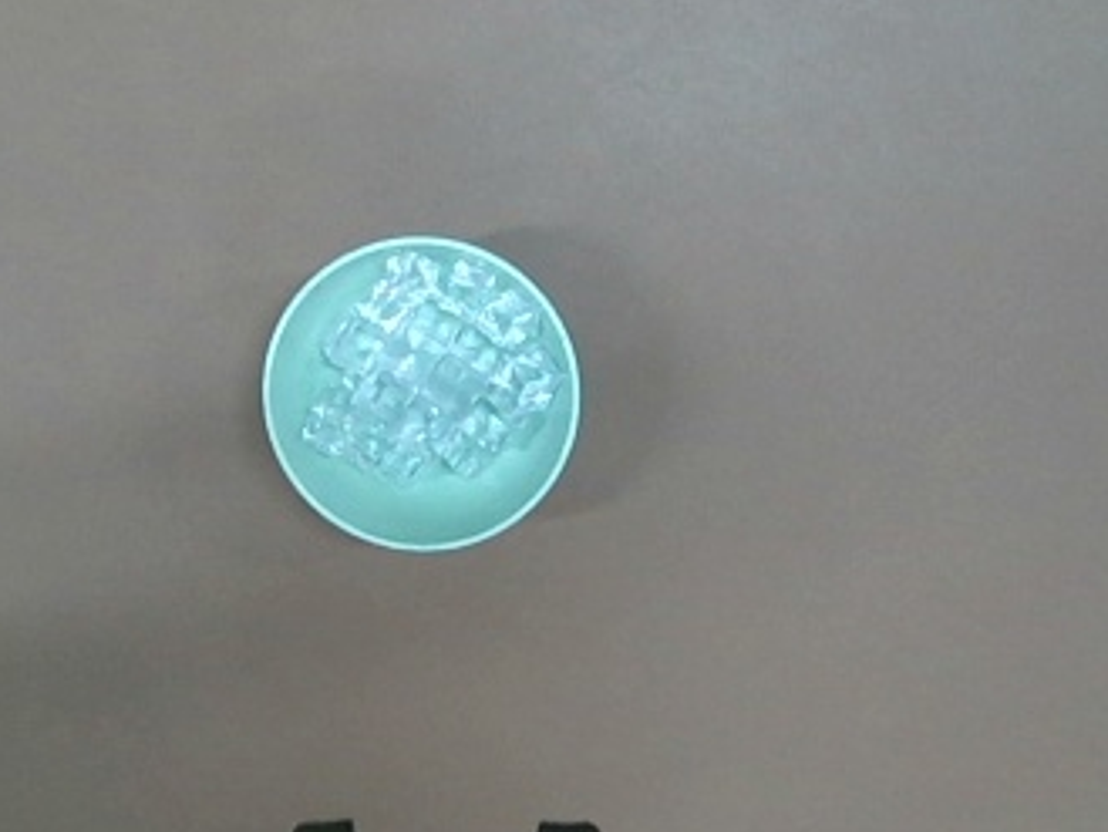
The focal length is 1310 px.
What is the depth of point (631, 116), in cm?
58.0
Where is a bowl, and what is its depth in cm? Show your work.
Location: (277, 416)
Opposite edges: (261, 394), (580, 394)
Apparent size = 580 - 261 = 319 px
Physical size: about 13.7 cm
Depth = focal length * physical size / apparent size = 1310 * 13.7 / 319 = 56.3 cm
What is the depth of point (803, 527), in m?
0.610
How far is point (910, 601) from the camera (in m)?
0.615
